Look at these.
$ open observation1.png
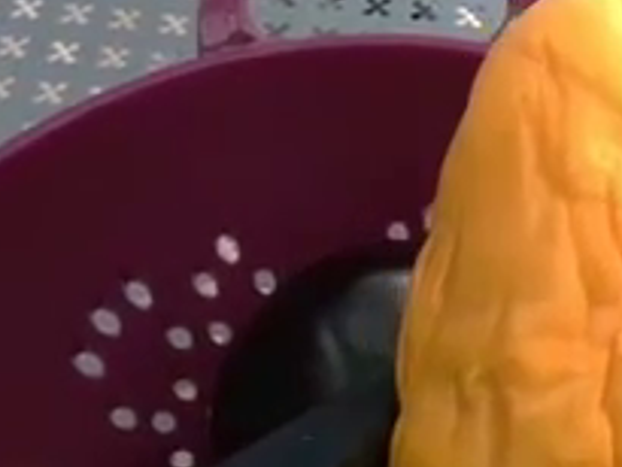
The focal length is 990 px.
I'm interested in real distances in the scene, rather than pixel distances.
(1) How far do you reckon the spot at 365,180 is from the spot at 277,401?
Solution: 3.7 cm
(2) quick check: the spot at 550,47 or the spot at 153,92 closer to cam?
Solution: the spot at 550,47
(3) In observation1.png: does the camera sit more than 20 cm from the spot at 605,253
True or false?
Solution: false
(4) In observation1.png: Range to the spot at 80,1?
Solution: 25.0 cm
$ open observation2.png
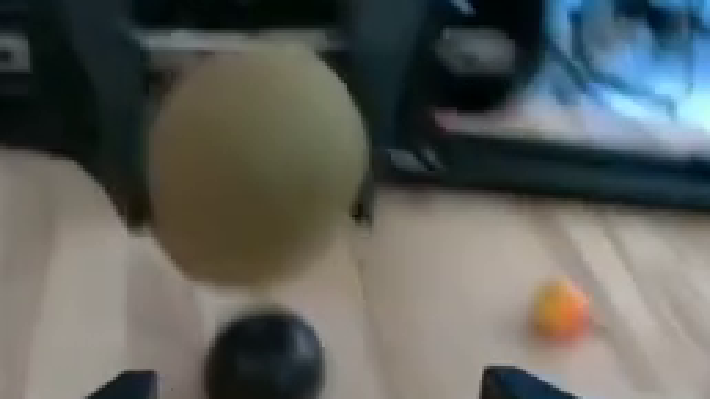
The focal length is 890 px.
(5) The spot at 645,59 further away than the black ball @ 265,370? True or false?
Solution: true
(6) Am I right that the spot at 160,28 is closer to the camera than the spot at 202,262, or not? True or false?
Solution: false
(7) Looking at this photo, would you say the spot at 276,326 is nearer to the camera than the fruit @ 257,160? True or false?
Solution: false
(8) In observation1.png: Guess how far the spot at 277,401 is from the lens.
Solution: 15.3 cm
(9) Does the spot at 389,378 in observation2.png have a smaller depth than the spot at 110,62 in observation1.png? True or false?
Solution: false
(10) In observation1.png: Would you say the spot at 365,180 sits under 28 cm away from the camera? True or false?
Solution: true
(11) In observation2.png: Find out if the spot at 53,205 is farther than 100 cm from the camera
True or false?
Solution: false
